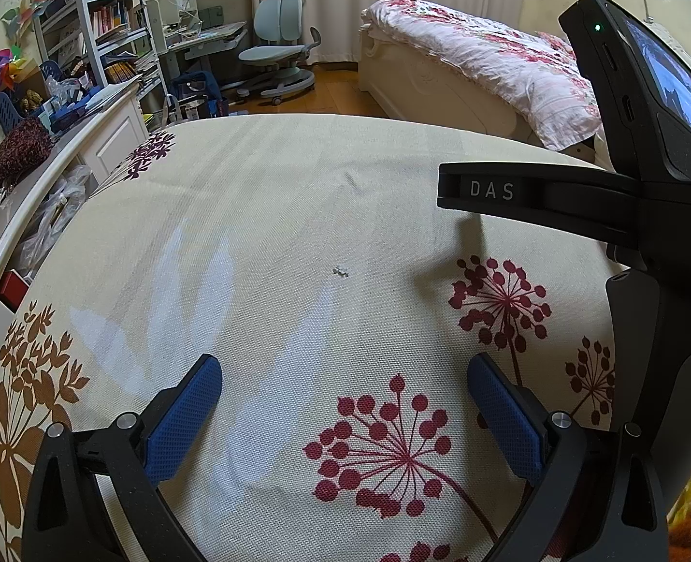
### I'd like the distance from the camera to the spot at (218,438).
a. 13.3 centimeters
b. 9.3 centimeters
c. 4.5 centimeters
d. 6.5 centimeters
b. 9.3 centimeters

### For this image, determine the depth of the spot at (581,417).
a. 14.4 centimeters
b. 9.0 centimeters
b. 9.0 centimeters

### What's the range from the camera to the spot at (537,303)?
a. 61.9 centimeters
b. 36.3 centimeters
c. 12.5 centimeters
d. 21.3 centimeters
c. 12.5 centimeters

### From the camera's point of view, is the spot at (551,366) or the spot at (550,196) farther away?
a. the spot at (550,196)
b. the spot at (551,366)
b. the spot at (551,366)

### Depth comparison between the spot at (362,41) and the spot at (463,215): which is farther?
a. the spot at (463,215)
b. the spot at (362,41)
b. the spot at (362,41)

